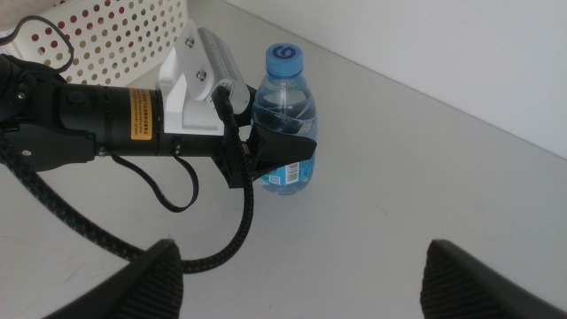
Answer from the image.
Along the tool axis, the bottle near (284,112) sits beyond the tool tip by 24.3 cm.
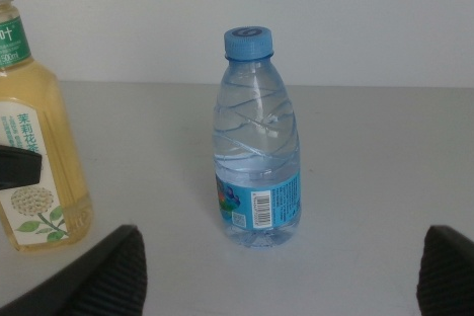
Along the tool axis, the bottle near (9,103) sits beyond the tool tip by 17.9 cm.
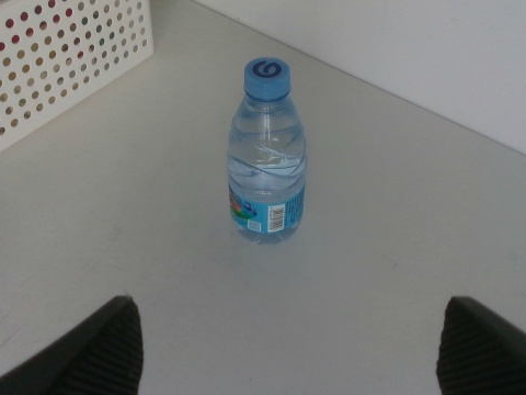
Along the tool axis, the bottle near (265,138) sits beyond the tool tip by 24.7 cm.
